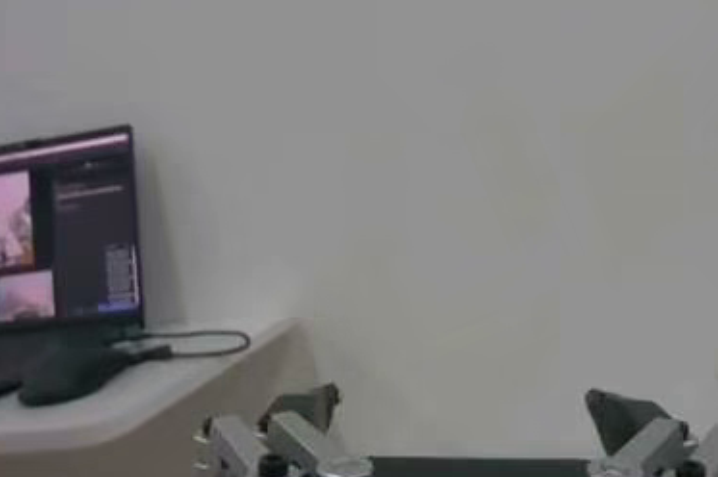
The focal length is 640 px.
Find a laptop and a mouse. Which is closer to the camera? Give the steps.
Laptop: at (20, 260), depth ≈ 82.3 cm
Mouse: at (72, 374), depth ≈ 53.5 cm
Comparison: 53.5 < 82.3
Answer: mouse
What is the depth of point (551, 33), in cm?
71.6
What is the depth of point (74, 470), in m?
0.890
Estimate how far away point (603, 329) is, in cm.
72.7
